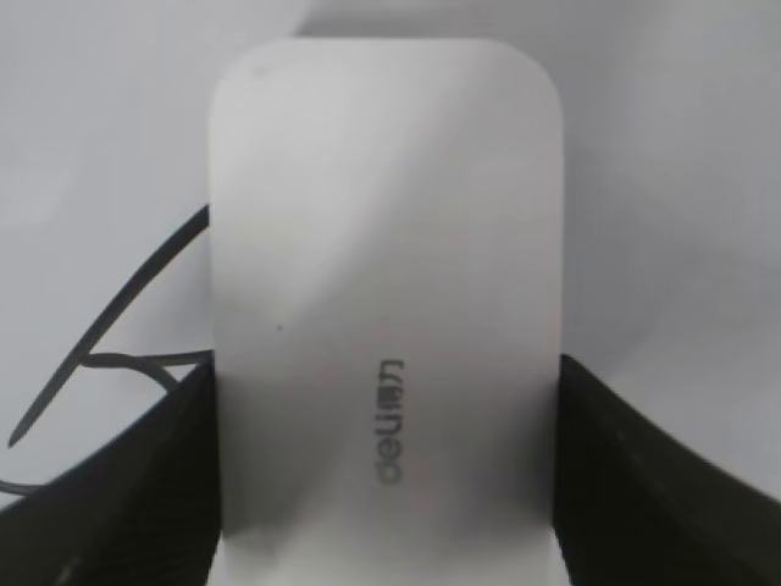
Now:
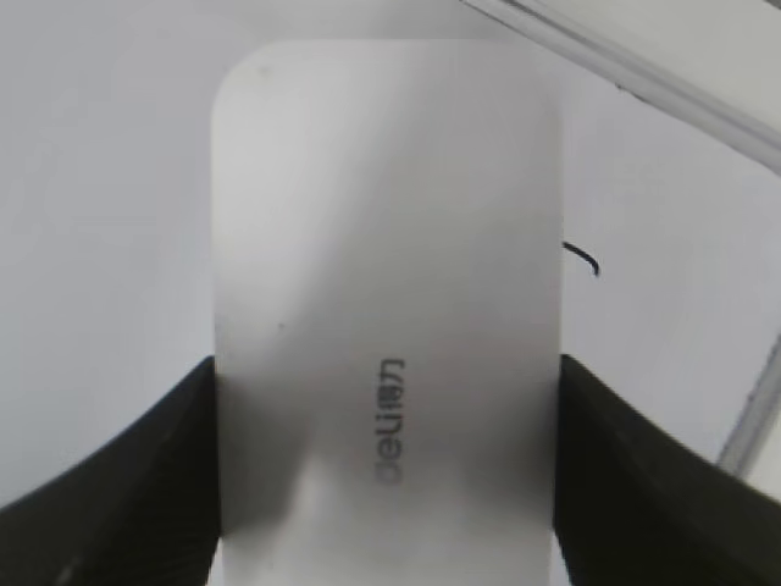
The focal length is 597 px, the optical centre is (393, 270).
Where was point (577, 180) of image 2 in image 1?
out of view
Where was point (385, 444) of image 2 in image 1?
moved
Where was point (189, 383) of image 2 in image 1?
on the gripper
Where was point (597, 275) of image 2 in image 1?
out of view
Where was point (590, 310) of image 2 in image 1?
out of view
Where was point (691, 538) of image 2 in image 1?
on the gripper
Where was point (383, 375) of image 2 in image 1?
moved
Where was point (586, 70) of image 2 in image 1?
out of view
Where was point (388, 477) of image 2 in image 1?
moved
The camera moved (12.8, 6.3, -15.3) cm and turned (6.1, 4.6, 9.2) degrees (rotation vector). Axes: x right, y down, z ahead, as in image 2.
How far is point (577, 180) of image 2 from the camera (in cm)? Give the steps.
Match in image 1: out of view, so can't triangulate
Depth by eye ≈ 31.5 cm
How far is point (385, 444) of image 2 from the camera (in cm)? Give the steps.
Match in image 1: it moved, so can't triangulate
Depth by eye ≈ 10.4 cm
